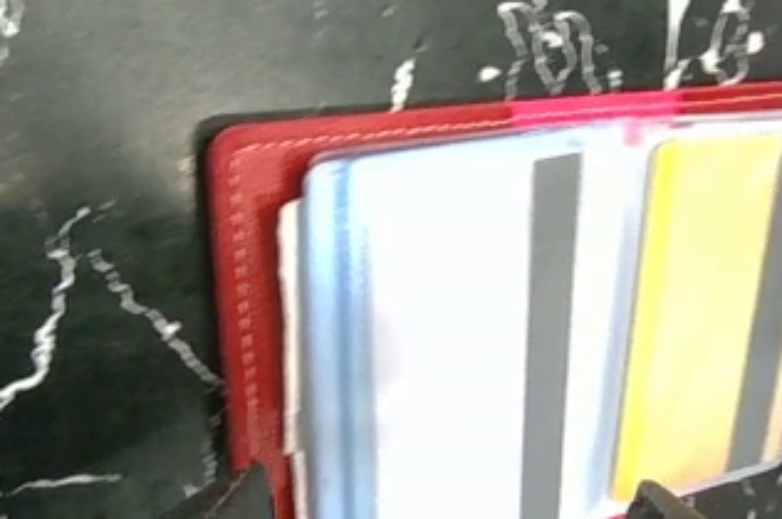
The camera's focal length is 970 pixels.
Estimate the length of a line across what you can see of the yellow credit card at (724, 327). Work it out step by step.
True size ≈ 8.6 cm
Opposite edges: (704, 482), (750, 131)
Apparent size = sqrt((750 - 704)^2 + (482 - 131)^2) = 354 px
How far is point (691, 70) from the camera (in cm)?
20.3
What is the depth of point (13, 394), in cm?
14.7
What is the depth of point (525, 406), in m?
0.197
